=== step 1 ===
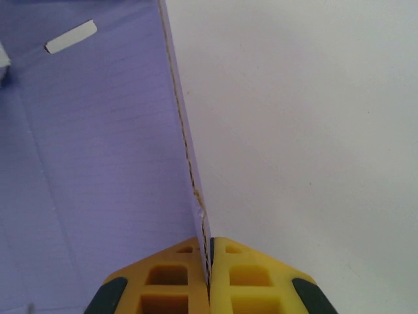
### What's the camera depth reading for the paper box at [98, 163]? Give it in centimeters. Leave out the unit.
23.0

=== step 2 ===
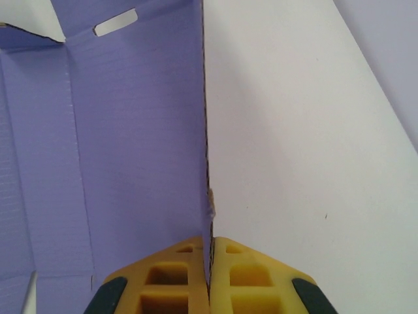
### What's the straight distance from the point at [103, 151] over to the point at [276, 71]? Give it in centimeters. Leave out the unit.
21.7

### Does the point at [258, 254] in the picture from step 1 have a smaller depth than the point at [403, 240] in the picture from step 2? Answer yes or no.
Yes.

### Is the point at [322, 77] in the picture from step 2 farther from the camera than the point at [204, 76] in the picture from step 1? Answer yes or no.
Yes.

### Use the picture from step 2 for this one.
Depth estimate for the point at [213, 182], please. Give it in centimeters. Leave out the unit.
24.4

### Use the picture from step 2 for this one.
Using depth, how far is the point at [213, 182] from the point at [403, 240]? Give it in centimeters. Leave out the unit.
30.3

